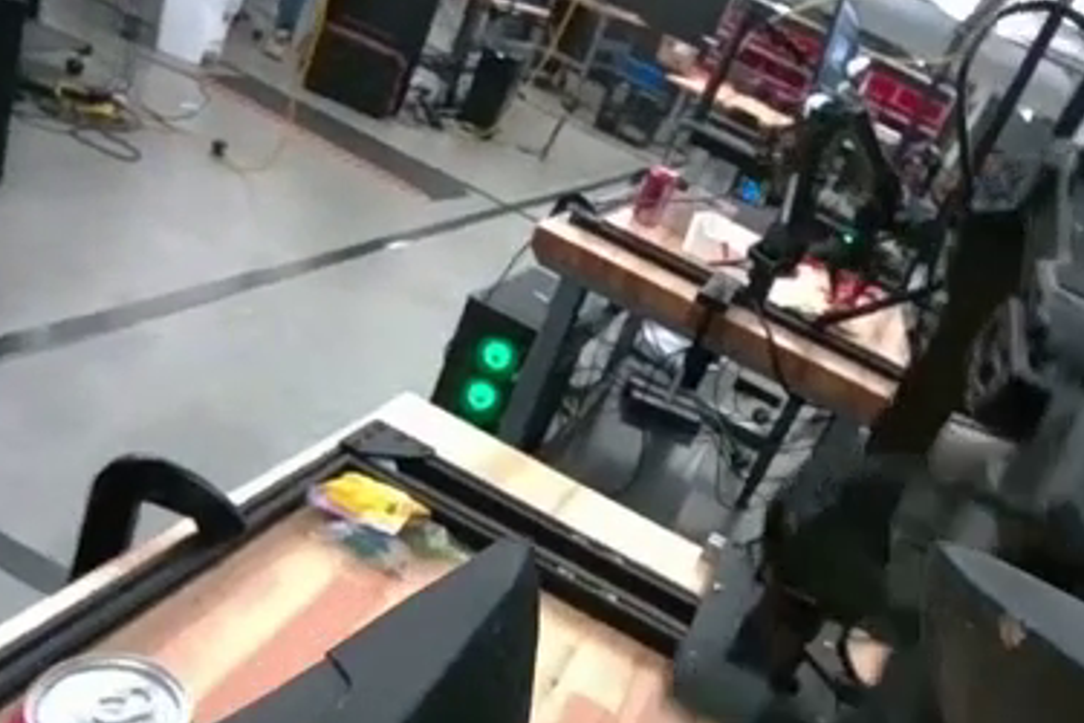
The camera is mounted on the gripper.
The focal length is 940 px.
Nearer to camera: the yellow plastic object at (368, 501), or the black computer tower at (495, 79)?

the yellow plastic object

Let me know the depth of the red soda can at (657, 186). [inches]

82.2 inches

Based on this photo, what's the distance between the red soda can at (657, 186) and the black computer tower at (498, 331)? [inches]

21.1 inches

